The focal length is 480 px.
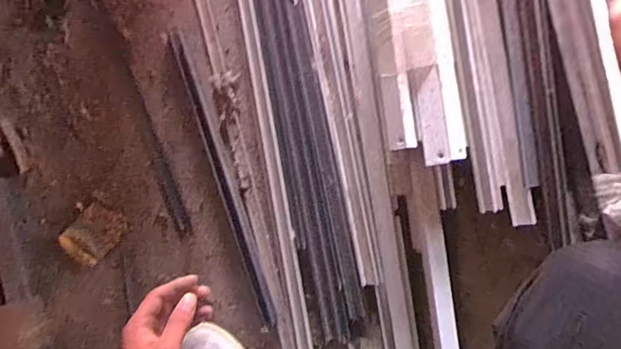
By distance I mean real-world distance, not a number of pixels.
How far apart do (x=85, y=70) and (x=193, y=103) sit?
0.180 meters

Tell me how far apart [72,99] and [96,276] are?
0.921 ft

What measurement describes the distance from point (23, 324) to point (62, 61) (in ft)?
1.308

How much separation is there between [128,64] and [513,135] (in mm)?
579

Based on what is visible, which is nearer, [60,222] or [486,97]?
[486,97]

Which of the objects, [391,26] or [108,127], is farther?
[108,127]

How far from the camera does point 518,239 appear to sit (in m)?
0.738

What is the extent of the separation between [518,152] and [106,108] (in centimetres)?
61.6

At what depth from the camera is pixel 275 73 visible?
2.372ft

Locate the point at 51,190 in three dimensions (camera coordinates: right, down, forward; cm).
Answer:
(-40.4, 2.5, 74.8)

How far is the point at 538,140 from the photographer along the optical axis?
2.105ft

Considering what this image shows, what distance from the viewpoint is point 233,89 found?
2.478 ft

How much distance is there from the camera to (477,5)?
0.652 metres

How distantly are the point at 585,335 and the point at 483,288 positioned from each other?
332 mm

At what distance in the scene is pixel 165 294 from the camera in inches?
21.66

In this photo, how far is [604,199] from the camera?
2.064 feet

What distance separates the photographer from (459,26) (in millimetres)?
642

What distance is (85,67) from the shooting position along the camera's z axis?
75.2 centimetres

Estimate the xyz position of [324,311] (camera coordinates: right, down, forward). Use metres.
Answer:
(0.021, 0.206, 0.721)

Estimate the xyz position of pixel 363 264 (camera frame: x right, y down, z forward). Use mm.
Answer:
(79, 133, 714)
